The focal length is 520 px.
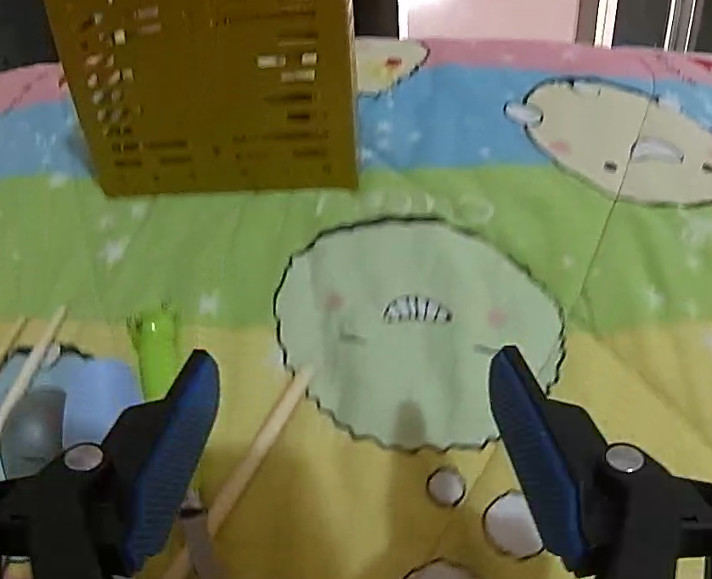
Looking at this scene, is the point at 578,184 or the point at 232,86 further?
the point at 578,184

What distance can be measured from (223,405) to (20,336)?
110 mm

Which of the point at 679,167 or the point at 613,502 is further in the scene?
the point at 679,167

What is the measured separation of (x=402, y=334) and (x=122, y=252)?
143 mm

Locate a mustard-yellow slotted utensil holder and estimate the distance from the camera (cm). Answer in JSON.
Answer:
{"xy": [206, 67], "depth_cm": 22.7}

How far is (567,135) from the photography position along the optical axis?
286 millimetres

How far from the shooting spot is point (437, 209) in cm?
25.0

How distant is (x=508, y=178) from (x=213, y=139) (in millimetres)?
155

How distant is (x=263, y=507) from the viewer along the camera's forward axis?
0.507 feet

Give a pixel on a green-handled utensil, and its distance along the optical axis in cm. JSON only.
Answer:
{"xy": [155, 348], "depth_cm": 18.6}

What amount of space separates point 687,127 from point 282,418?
1.001 feet

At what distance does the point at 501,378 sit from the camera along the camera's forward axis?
0.115 meters

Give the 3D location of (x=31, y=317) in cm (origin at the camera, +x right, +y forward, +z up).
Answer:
(-15.1, 21.3, -1.8)

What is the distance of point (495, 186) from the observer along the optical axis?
0.259 metres

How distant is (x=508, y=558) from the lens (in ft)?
0.448

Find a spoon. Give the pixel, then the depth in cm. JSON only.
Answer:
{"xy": [36, 428], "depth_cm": 16.7}

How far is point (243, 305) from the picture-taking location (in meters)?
0.213

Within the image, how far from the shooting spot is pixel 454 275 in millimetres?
218

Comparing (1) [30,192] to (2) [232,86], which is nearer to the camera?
(2) [232,86]

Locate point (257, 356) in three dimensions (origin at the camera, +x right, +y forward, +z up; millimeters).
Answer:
(-37, 195, -26)
